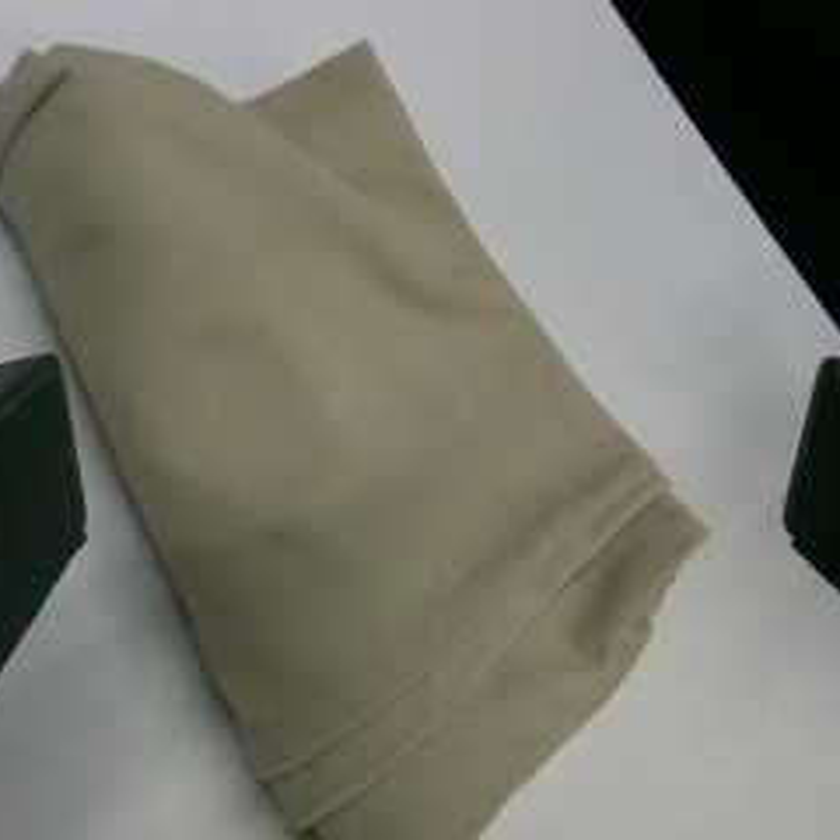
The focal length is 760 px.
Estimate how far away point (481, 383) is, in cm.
18.7
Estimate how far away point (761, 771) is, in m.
0.23
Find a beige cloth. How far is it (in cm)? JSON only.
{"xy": [425, 533], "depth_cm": 15.3}
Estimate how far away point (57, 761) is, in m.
0.12
